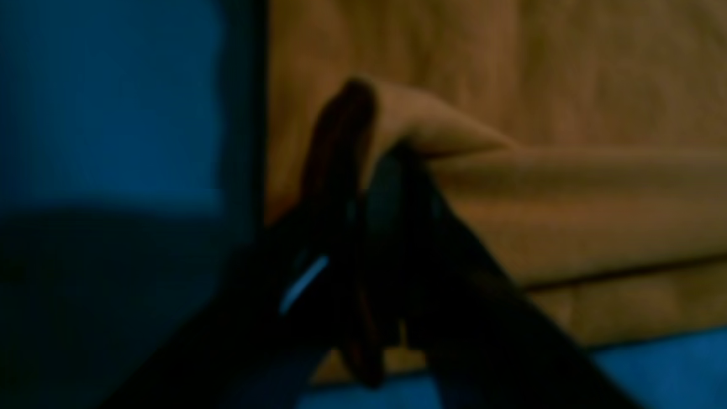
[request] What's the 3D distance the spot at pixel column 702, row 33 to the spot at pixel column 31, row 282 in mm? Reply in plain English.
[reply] Looks like 268mm.
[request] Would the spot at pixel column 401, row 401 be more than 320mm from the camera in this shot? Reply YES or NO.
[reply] NO.
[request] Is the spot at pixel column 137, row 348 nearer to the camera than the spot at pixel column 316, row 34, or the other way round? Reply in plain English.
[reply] It's the spot at pixel column 137, row 348.
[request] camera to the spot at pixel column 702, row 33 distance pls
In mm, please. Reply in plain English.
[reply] About 198mm.
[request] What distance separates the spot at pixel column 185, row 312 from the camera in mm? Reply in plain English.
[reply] Approximately 134mm.
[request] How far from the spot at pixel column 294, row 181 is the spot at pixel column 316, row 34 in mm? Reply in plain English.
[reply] roughly 50mm
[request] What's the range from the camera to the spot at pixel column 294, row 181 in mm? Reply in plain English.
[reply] Approximately 145mm.
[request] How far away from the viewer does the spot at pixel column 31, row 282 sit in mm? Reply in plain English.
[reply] The camera is 126mm from the spot at pixel column 31, row 282.
